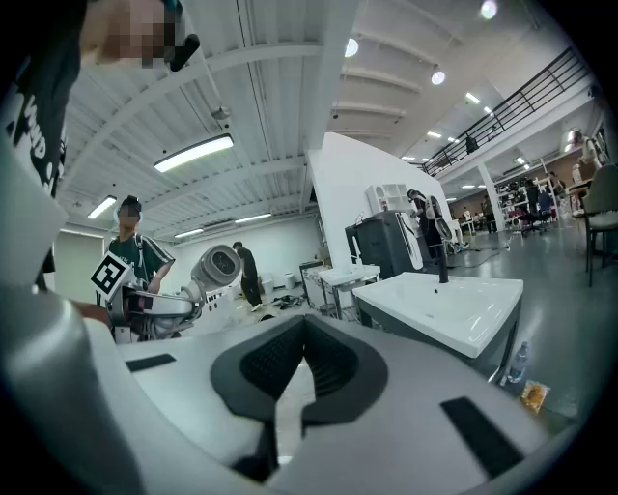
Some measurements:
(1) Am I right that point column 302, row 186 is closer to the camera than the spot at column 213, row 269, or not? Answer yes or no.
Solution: no
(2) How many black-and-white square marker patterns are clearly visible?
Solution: One.
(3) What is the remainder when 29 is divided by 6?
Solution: The remainder is 5, because 6 times 4 is 24 and 29 minus 24 is 5.
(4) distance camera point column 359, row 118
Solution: The depth is 5.13 meters.
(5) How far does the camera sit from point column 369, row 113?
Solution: I'd estimate 4.88 meters.
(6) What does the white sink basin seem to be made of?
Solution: Glazed ceramic.
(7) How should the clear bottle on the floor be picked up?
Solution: Gently around its middle, without crushing it.
